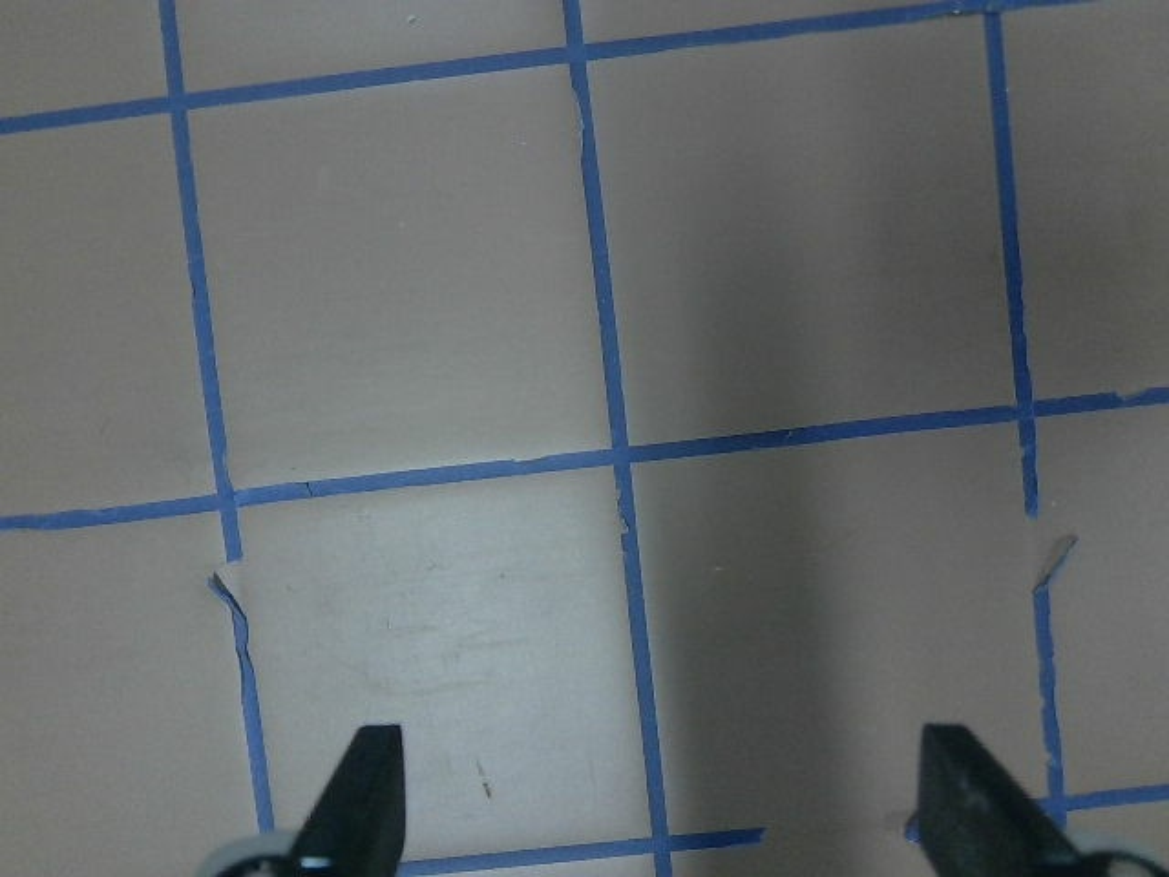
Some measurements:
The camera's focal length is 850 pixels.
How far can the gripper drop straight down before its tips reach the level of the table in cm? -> 35.2 cm.
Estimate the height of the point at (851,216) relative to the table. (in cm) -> 0.0 cm.
